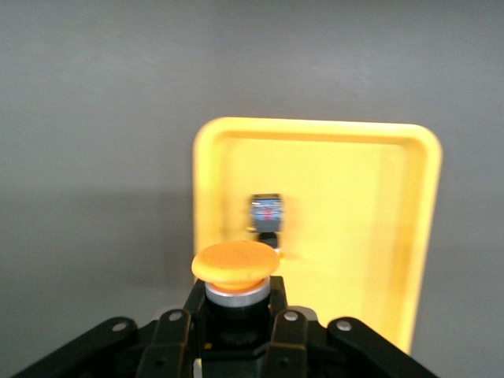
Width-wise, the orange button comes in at 0.04 meters.
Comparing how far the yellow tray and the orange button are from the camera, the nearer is the orange button.
